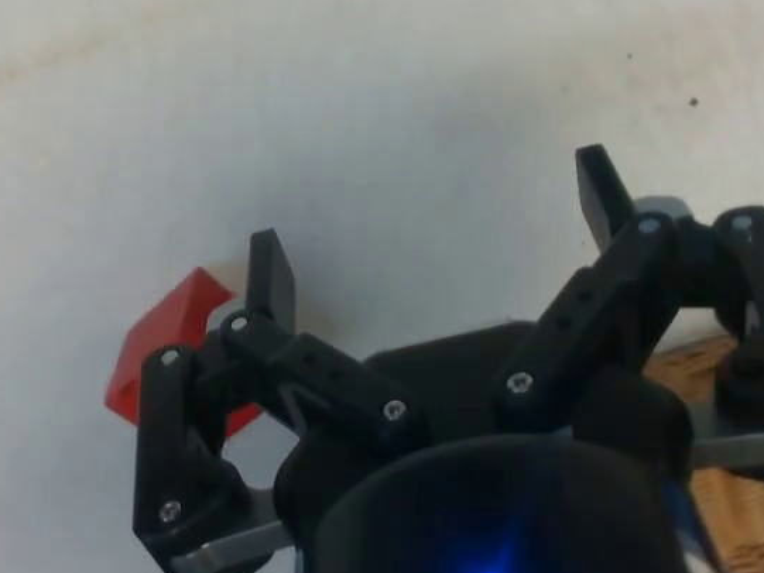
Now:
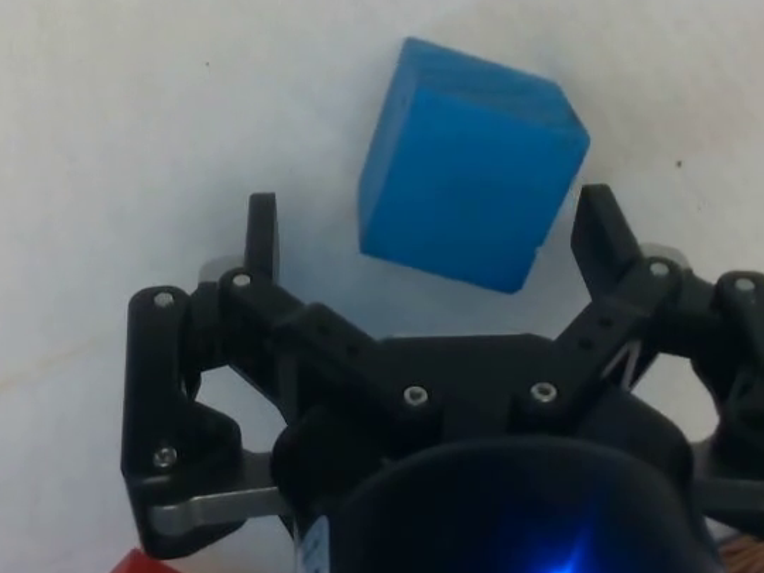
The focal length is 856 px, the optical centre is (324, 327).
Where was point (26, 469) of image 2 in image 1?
[100, 156]
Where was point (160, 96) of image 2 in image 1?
out of view
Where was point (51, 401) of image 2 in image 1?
[142, 71]
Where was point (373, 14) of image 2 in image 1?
out of view
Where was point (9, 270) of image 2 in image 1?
out of view
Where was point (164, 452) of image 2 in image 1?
moved
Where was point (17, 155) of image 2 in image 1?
out of view
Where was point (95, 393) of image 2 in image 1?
[192, 66]
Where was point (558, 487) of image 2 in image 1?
on the gripper
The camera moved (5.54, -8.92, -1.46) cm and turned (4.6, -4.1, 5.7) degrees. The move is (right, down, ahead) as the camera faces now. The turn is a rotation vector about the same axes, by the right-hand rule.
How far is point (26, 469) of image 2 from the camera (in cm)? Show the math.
Same point in image 1: (100, 156)
Lens distortion: small
With the camera's turn undone = (100, 156) rotated by (-4.6, 4.1, -5.7) degrees = (155, 248)
Parallax in y = 248 - 469 = -221 px
Pixels from centre = 248 - 327 = -79 px
Depth = (focal length × move down - pixels from centre × move ahead) / parallax = (856 × (-8.92) - (-79) × (-1.46)) / (-221) = (-7635.52 - 115.34) / (-221) = -7750.86 / (-221) = 35.1 cm
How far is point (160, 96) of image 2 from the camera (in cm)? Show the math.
Same point in image 1: out of view, so can't triangulate
Estimated depth ≈ 26.6 cm
